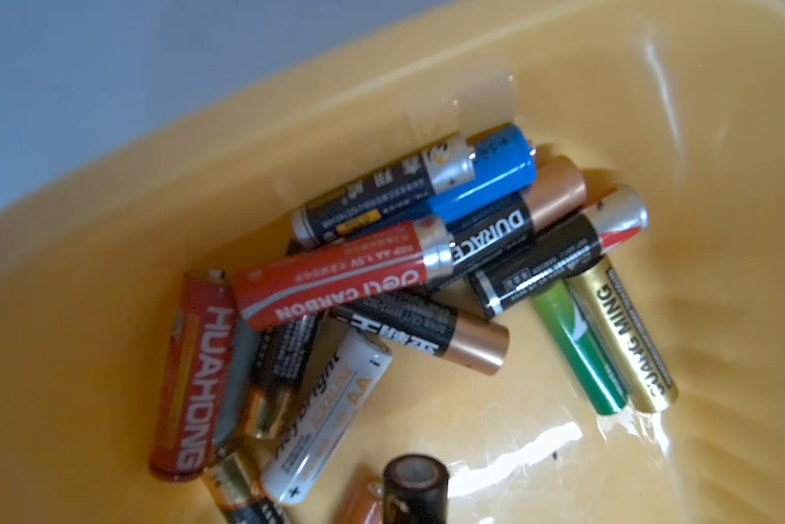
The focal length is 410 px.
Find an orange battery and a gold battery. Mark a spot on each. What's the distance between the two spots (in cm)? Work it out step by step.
Orange battery: at (198, 344), depth ≈ 9.4 cm
Gold battery: at (599, 293), depth ≈ 10.9 cm
Gap in the image plane ≈ 9.9 cm
Depth gap = 10.9 − 9.4 = 1.5 cm
Total distance = √(gap in the image plane² + depth gap²) = √(9.9² + 1.5²) = 10.0 cm
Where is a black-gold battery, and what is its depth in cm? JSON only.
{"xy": [255, 516], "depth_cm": 11.3}
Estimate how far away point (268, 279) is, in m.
0.088
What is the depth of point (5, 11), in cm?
9.6
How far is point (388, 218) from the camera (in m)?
0.092
